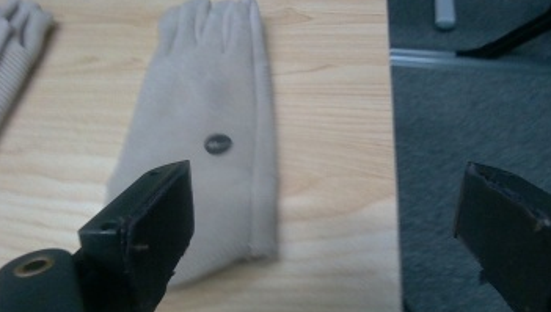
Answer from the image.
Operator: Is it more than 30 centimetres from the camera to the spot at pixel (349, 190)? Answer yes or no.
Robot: No.
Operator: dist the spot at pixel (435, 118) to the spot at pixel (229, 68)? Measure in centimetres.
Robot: roughly 95.0 centimetres
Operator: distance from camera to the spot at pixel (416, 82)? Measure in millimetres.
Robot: 1126 millimetres from the camera.
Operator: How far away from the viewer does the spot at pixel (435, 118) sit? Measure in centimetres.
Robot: 102.0 centimetres, roughly.
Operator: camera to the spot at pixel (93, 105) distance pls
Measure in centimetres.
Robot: I'd say 24.2 centimetres.
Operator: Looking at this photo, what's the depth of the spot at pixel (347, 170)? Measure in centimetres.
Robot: About 18.7 centimetres from the camera.
